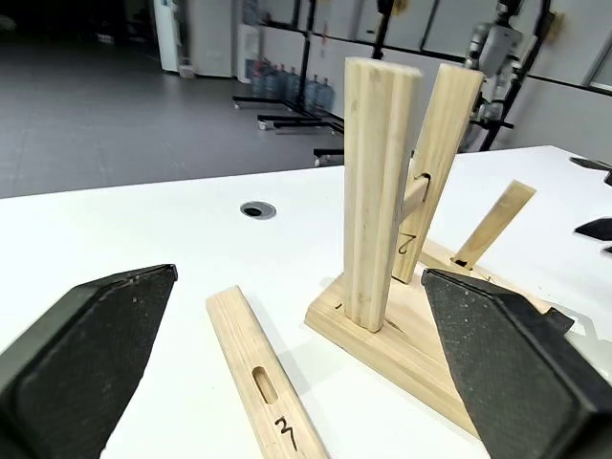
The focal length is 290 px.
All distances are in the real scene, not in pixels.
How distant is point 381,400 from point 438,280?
20.0 centimetres

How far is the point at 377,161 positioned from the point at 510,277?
1.163ft

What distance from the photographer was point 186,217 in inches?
16.33

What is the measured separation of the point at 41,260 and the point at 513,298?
41.4 centimetres

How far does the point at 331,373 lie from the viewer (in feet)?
0.859

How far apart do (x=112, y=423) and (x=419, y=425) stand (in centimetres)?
24.1

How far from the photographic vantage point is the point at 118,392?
0.221 feet

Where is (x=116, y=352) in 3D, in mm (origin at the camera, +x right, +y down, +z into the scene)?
(-44, 24, 67)

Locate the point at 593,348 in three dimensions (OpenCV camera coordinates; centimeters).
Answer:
(33.1, 11.3, 33.1)

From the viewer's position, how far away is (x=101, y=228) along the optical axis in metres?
0.370

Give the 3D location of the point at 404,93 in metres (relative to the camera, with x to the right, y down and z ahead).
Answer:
(0.048, -0.077, 0.142)

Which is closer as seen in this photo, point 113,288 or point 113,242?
point 113,288

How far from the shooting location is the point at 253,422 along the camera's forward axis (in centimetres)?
20.5

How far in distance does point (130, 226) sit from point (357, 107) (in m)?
0.346

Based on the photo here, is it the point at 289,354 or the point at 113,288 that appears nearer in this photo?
the point at 113,288

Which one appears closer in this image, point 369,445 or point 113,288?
point 113,288

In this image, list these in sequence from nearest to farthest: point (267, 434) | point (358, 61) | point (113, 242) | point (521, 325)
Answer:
point (521, 325)
point (358, 61)
point (267, 434)
point (113, 242)

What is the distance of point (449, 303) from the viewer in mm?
83

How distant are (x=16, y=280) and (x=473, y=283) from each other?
1.296 feet

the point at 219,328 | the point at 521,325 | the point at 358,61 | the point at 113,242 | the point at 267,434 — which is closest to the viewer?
the point at 521,325

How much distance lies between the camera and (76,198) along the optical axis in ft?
1.345

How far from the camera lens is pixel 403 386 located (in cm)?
25.7

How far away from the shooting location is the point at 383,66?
14.0 centimetres
